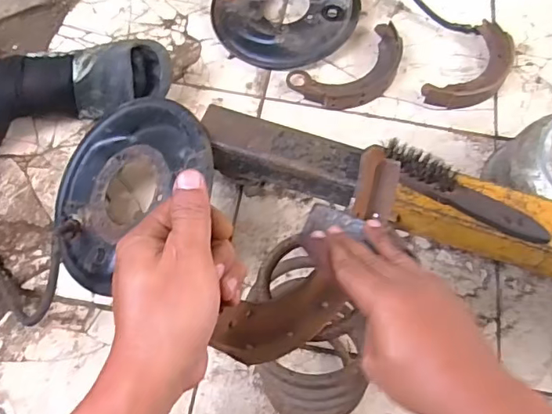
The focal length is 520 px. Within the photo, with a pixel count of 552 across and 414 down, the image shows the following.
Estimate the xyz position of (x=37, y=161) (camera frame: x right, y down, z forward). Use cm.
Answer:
(-38.5, -7.3, 83.7)

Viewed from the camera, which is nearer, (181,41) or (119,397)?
(119,397)

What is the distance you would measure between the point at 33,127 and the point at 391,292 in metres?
0.744

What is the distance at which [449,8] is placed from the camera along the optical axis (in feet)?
3.294

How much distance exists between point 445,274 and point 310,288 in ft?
1.409

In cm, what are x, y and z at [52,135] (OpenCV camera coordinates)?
(-37.1, -12.0, 86.2)

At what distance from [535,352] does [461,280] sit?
0.134m

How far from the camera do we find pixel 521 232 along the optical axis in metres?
0.621

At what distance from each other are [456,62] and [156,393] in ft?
2.827

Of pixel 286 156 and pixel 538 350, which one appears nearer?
pixel 286 156

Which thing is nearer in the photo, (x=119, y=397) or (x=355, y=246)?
(x=119, y=397)

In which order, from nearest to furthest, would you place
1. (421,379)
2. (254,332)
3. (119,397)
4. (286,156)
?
(119,397) → (421,379) → (254,332) → (286,156)

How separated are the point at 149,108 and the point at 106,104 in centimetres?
11.9

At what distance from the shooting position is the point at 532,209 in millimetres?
650

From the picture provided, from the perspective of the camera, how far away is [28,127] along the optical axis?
86.8 cm

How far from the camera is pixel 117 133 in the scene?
76.2 cm

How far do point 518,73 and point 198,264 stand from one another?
85.7cm

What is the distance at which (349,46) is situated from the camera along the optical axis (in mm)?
952

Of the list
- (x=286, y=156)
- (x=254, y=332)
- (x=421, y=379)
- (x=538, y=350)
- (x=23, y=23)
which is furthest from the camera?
(x=23, y=23)

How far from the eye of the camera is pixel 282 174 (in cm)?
68.8

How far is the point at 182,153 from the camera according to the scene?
694 mm

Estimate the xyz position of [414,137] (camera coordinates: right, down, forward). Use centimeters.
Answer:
(23.6, -11.9, 88.5)

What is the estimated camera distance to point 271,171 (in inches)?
26.83
